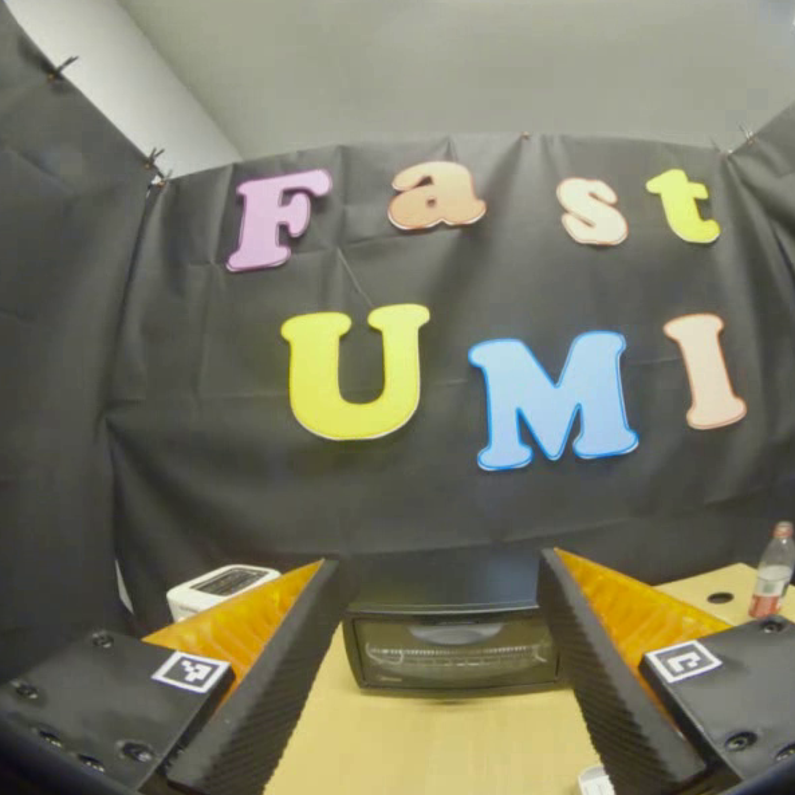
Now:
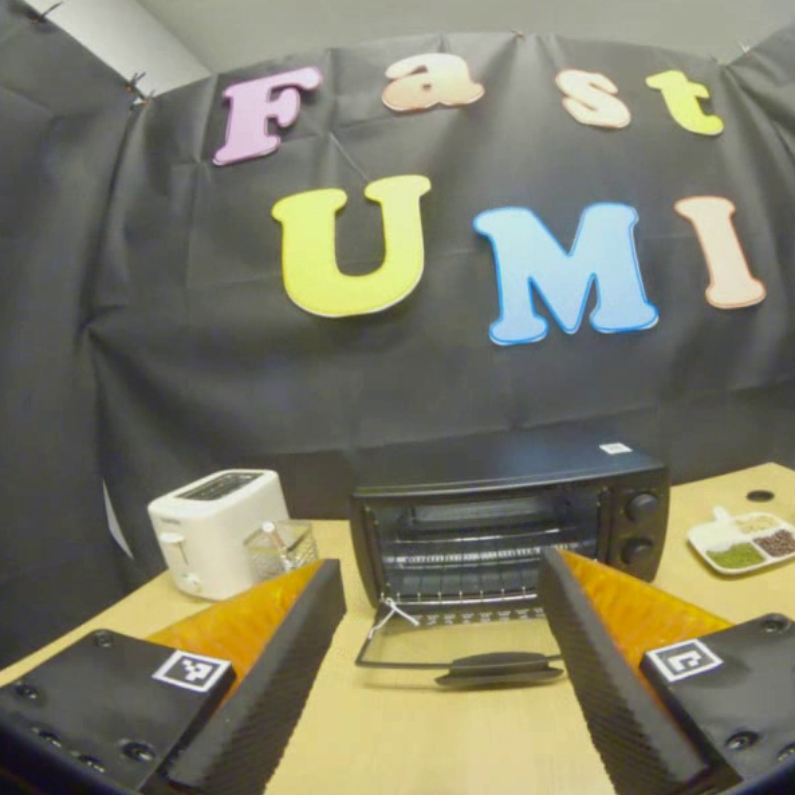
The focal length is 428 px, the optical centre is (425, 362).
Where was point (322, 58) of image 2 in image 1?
[333, 158]
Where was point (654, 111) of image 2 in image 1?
[652, 221]
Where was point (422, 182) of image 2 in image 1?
[422, 313]
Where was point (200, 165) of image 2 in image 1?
[214, 267]
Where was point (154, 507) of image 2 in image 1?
[171, 595]
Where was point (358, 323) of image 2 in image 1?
[359, 445]
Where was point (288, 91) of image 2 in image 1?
[299, 196]
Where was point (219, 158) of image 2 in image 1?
[232, 264]
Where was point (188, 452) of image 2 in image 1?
[198, 544]
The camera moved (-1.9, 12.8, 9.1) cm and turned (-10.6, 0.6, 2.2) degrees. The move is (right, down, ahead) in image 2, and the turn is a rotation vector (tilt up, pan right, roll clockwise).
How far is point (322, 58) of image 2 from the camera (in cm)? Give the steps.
In image 1: (333, 158)
Lens distortion: too large to triangulate
Depth by eye ≈ 100.3 cm
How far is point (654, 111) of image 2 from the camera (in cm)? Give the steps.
In image 1: (652, 221)
Lens distortion: too large to triangulate
Depth by eye ≈ 88.8 cm
